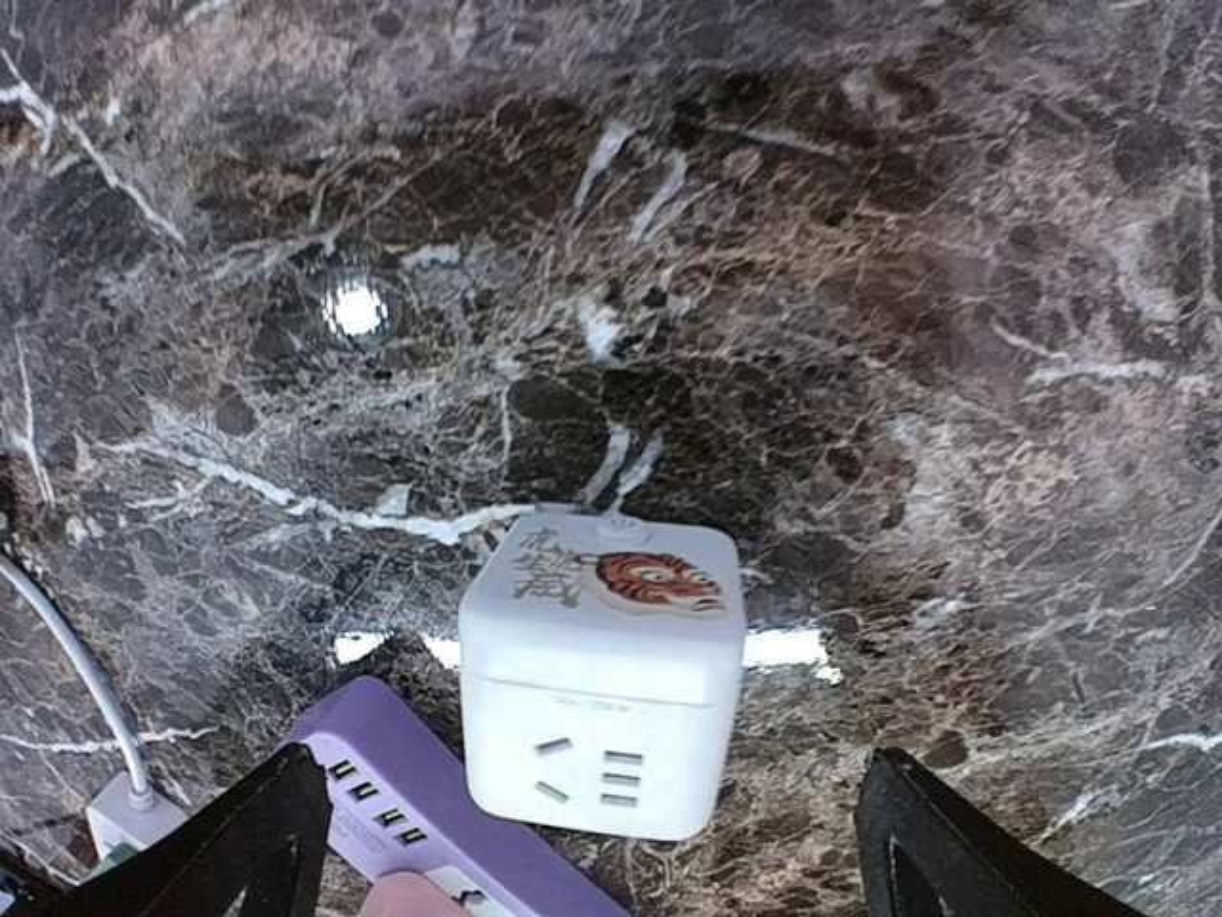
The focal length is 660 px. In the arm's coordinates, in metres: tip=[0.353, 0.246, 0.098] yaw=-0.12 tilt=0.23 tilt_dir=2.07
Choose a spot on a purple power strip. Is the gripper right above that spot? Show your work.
Purple power strip: at (405, 816)
Where the gripper would land: (614, 700)
Error right in the picture ~ -0.068 m
Error up in the picture ~ -0.079 m
Picture right, in the arm's axes = (cos(yaw), sin(yaw)) = (cos(-0.12), sin(-0.12)) = (0.993, -0.120)
Picture up, in the arm's axes = (-sin(yaw), cos(yaw)) = (0.120, 0.993)
Move = error right * picture right + error up * picture up = -0.068 * (0.993, -0.120) + (-0.079) * (0.120, 0.993) = (-0.077, -0.070) m
Goal = tip + move = (0.353, 0.246) + (-0.077, -0.070) = (0.276, 0.176) m
Distance to move = sqrt((-0.077)**2 + (-0.070)**2) = 0.104 m
Lined up (within 0.02 m)? 0.104 >= 0.02, so no
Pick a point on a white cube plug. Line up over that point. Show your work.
White cube plug: at (600, 625)
Where the gripper would land: (614, 700)
Error right in the picture ~ -0.003 m
Error up in the picture ~ 0.015 m
Picture right, in the arm's axes = (cos(yaw), sin(yaw)) = (cos(-0.12), sin(-0.12)) = (0.993, -0.120)
Picture up, in the arm's axes = (-sin(yaw), cos(yaw)) = (0.120, 0.993)
Move = error right * picture right + error up * picture up = -0.003 * (0.993, -0.120) + 0.015 * (0.120, 0.993) = (-0.001, 0.015) m
Goal = tip + move = (0.353, 0.246) + (-0.001, 0.015) = (0.352, 0.261) m
Distance to move = sqrt((-0.001)**2 + 0.015**2) = 0.015 m
Lined up to begin with (within 0.02 m)? 0.015 < 0.02, so yes
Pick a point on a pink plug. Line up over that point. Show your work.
Pink plug: at (405, 893)
Where the gripper would land: (614, 700)
Error right in the picture ~ -0.070 m
Error up in the picture ~ -0.107 m
Picture right, in the arm's axes = (cos(yaw), sin(yaw)) = (cos(-0.12), sin(-0.12)) = (0.993, -0.120)
Picture up, in the arm's axes = (-sin(yaw), cos(yaw)) = (0.120, 0.993)
Move = error right * picture right + error up * picture up = -0.070 * (0.993, -0.120) + (-0.107) * (0.120, 0.993) = (-0.082, -0.098) m
Goal = tip + move = (0.353, 0.246) + (-0.082, -0.098) = (0.271, 0.148) m
Distance to move = sqrt((-0.082)**2 + (-0.098)**2) = 0.128 m
Lined up to begin with (within 0.02 m)? 0.128 >= 0.02, so no
